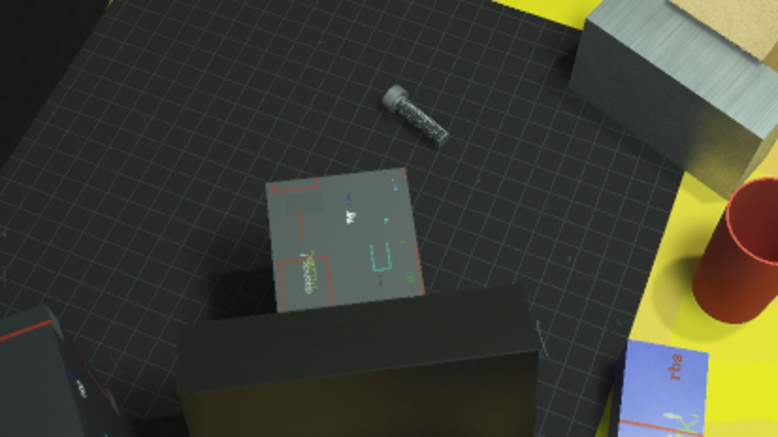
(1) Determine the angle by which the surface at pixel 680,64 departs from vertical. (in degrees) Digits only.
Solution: 90
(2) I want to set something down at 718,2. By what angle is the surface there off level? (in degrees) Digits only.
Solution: 37
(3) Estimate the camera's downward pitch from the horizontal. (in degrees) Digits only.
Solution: 62
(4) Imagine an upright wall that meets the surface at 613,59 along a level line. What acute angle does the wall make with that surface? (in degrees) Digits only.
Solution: 0
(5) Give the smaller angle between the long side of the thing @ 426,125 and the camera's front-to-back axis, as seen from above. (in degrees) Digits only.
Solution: 45
